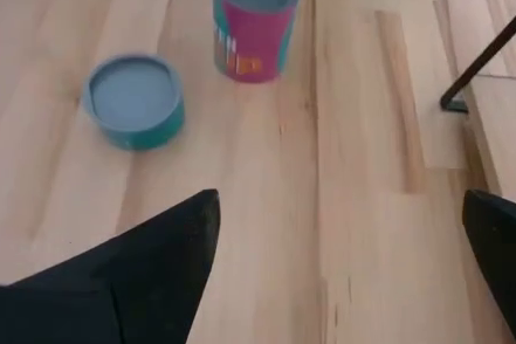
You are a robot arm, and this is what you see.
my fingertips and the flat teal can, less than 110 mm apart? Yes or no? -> No
